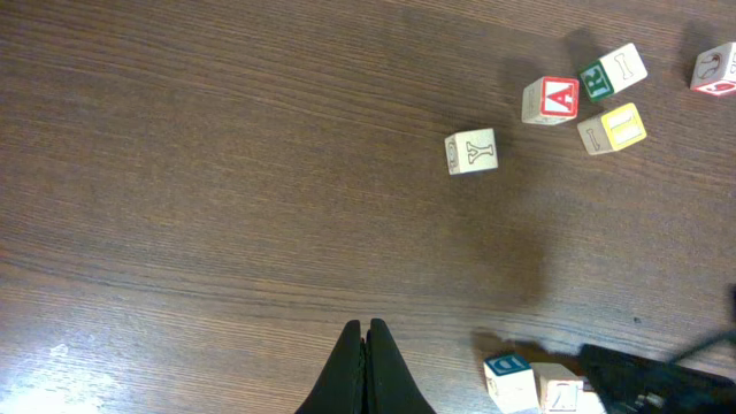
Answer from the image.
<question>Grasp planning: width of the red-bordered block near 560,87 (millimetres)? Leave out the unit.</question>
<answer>28</answer>
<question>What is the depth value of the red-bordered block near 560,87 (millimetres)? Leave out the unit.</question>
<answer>286</answer>
